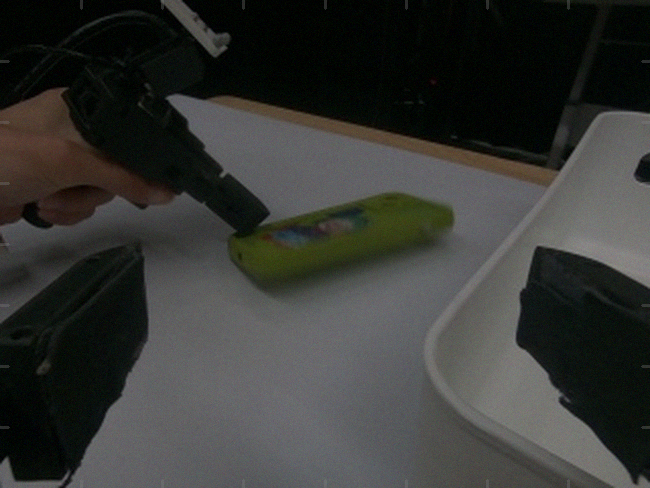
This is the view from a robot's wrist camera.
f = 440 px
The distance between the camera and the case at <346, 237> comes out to twenty-nine centimetres.
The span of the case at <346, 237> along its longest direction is sixteen centimetres.
